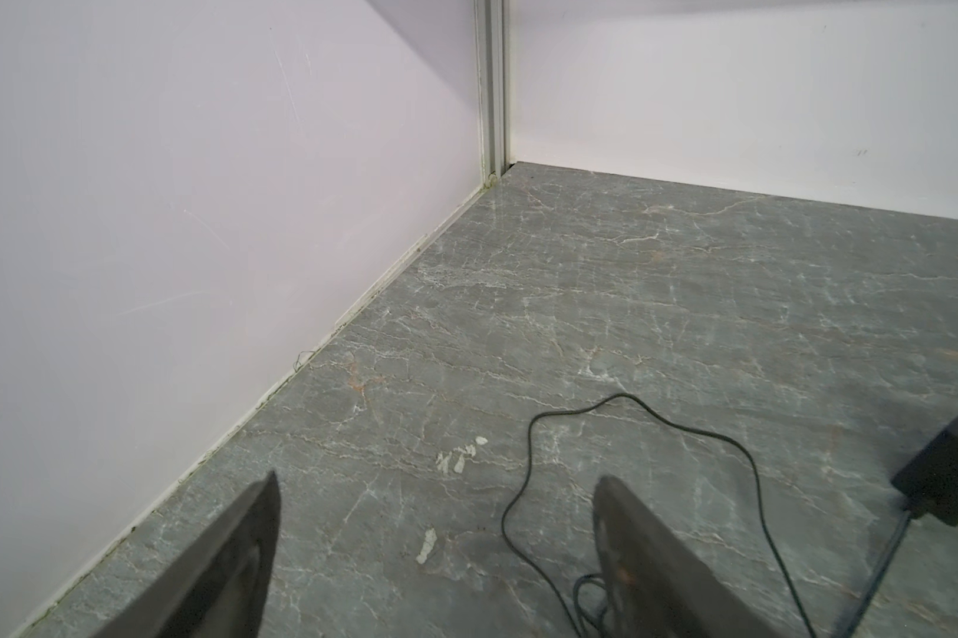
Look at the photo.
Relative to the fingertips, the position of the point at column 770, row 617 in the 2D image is lower.
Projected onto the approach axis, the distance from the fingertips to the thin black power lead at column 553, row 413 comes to 5.7 inches.
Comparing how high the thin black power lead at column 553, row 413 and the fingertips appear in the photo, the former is higher.
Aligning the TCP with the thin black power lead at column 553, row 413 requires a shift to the right.
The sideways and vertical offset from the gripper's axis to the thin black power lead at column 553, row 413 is 3.6 inches right and 4.5 inches down.
